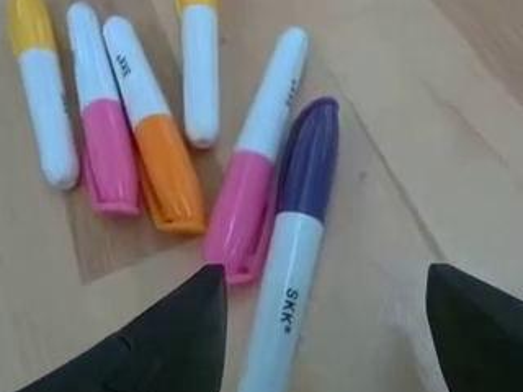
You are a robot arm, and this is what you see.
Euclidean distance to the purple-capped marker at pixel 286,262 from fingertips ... 2.0 centimetres.
